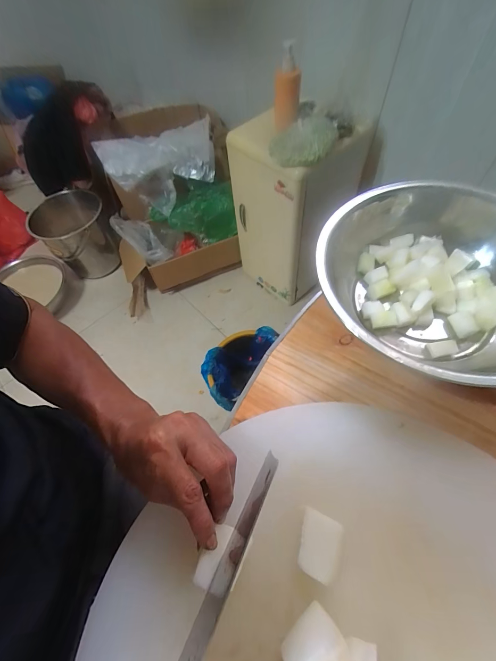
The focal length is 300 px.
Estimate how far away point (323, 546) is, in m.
0.24
